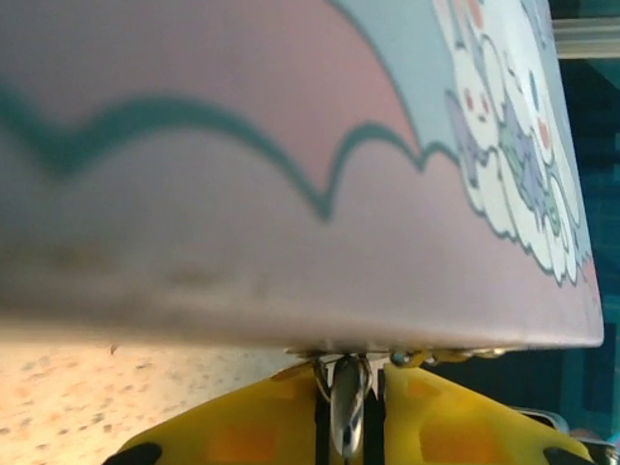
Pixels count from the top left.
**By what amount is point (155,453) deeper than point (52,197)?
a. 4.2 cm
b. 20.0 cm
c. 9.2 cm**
a

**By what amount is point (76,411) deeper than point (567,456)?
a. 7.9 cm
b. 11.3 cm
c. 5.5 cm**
a

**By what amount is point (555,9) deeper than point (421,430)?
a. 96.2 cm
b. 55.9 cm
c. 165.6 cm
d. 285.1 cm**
b

